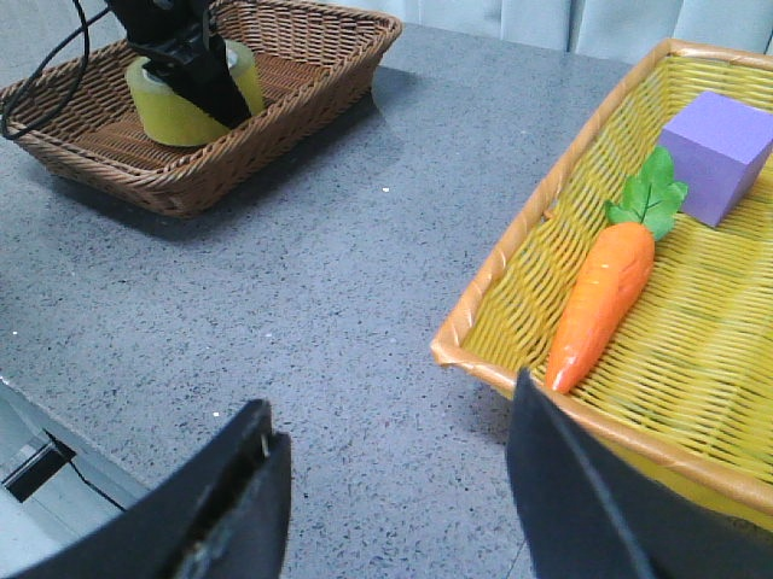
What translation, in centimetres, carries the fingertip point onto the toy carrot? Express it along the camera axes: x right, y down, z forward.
13.3, -3.1, 23.6
